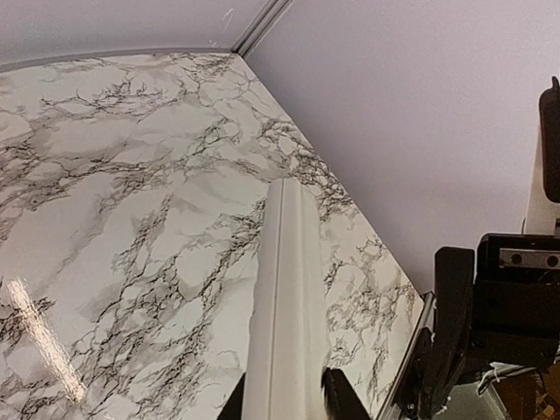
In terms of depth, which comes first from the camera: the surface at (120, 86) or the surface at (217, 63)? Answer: Between the surface at (120, 86) and the surface at (217, 63), the lens is nearest to the surface at (120, 86).
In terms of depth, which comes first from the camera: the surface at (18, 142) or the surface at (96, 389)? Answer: Between the surface at (18, 142) and the surface at (96, 389), the lens is nearest to the surface at (96, 389).
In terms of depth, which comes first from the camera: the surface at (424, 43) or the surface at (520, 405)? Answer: Between the surface at (424, 43) and the surface at (520, 405), the lens is nearest to the surface at (424, 43).
